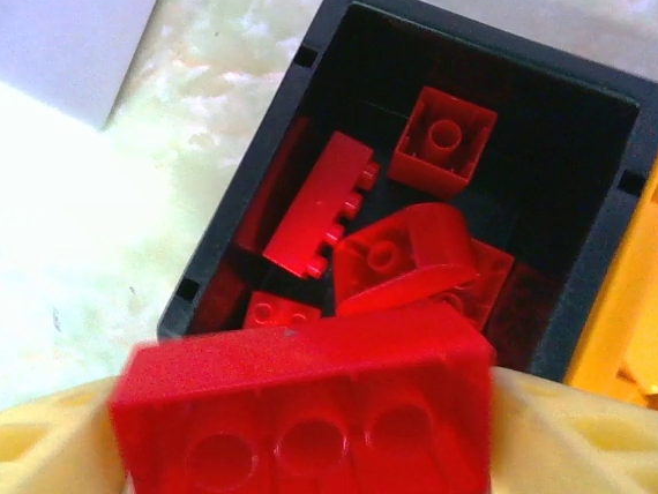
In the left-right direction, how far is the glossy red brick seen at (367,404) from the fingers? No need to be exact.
1 cm right
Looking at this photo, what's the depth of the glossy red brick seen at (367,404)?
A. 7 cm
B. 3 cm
A
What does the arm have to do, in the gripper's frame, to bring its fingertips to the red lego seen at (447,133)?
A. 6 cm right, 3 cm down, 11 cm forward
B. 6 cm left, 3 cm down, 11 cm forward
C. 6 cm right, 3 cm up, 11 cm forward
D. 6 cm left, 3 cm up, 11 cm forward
C
